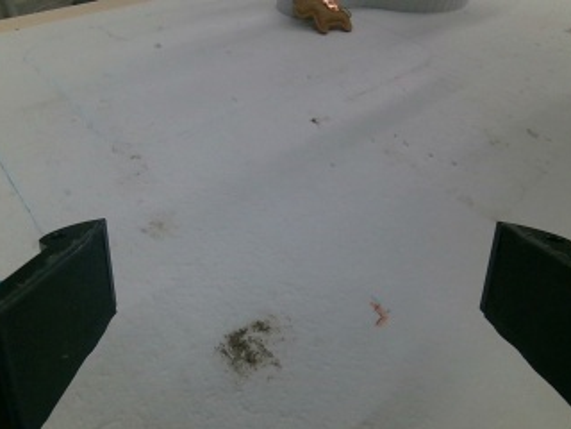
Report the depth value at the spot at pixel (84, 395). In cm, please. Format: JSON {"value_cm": 13.0}
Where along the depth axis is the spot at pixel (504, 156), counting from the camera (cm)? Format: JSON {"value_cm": 25.1}
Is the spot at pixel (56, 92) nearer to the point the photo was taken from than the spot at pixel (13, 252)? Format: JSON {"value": false}
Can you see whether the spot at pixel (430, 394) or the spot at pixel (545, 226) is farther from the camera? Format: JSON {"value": "spot at pixel (545, 226)"}
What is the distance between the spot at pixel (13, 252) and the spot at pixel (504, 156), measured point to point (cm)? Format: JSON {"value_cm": 27.7}
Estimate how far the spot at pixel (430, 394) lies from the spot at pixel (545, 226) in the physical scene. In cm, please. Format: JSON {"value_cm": 12.1}
